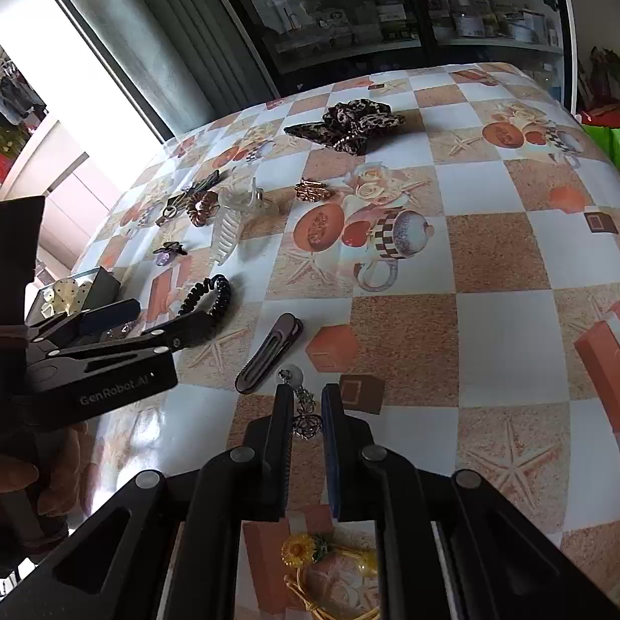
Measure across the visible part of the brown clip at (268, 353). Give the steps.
Real size ≈ 5.8 cm
Edge pixels: (241, 393), (295, 317)
Size in the image = √((295 − 241)² + (393 − 317)²) = 93 px
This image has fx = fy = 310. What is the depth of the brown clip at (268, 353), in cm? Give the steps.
Distance from the camera = focal length × real size / size in the image = 310 × 5.8 / 93 = 19.3 cm
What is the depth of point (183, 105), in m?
0.501
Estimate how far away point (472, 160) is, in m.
0.209
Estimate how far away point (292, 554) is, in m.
0.117
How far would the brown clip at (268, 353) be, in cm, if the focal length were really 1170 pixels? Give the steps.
Distance from the camera = focal length × real size / size in the image = 1170 × 5.8 / 93 = 73.0 cm
